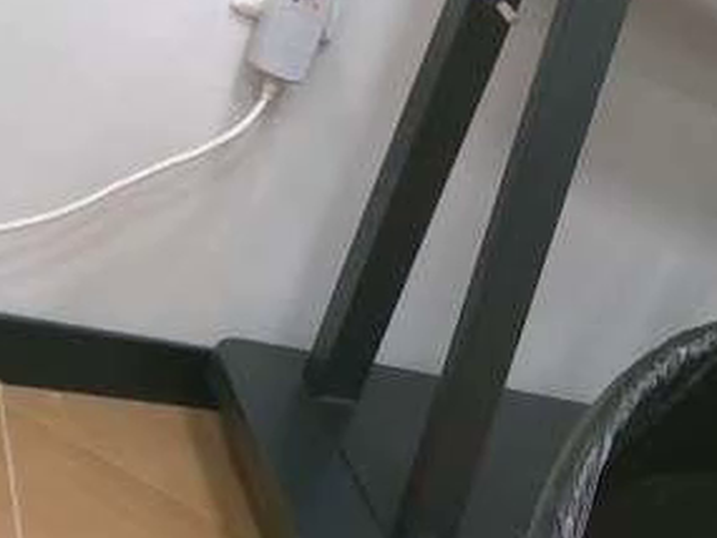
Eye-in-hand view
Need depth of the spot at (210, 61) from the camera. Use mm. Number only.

815

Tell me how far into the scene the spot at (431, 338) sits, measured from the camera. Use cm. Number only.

99.6

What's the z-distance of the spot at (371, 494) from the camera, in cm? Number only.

71.1

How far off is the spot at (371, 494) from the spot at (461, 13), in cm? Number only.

35.4

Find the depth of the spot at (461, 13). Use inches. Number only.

29.0

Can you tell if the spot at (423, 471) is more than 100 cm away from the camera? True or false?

false

